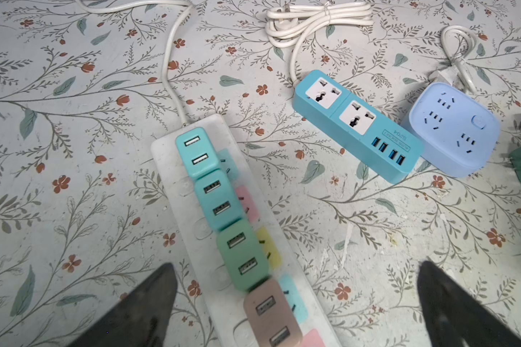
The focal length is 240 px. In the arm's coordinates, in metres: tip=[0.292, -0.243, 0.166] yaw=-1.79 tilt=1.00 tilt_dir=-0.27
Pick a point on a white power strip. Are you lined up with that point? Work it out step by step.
White power strip: pixel (167, 153)
Where the gripper would land if lowered straight down: (281, 284)
Offset right in the image ~ -0.117 m
Offset up in the image ~ 0.107 m
Image right, in the arm's axes = (cos(yaw), sin(yaw)) = (cos(-1.79), sin(-1.79)) = (-0.217, -0.976)
Image up, in the arm's axes = (-sin(yaw), cos(yaw)) = (0.976, -0.217)
Move = offset right * image right + offset up * image up = -0.117 * (-0.217, -0.976) + 0.107 * (0.976, -0.217) = (0.130, 0.091) m
Target = tip + move = (0.292, -0.243) + (0.130, 0.091) = (0.422, -0.152) m
Length of the move = sqrt(0.130**2 + 0.091**2) = 0.159 m
Lined up (within 0.02 m)? 0.159 >= 0.02, so no
